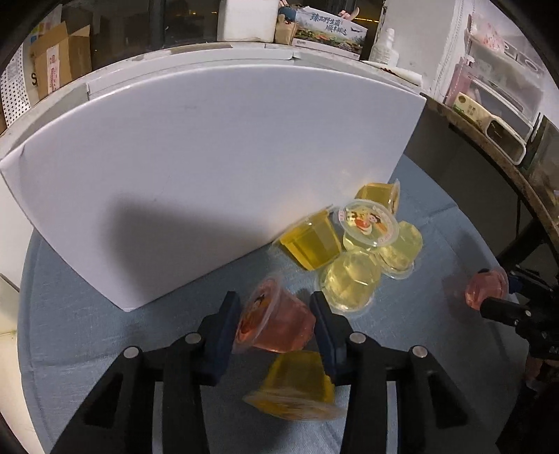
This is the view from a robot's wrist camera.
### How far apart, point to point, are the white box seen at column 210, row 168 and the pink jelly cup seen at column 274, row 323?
around 7.1 cm

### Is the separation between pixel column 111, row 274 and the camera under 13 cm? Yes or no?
yes

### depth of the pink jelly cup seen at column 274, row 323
around 9.1 cm

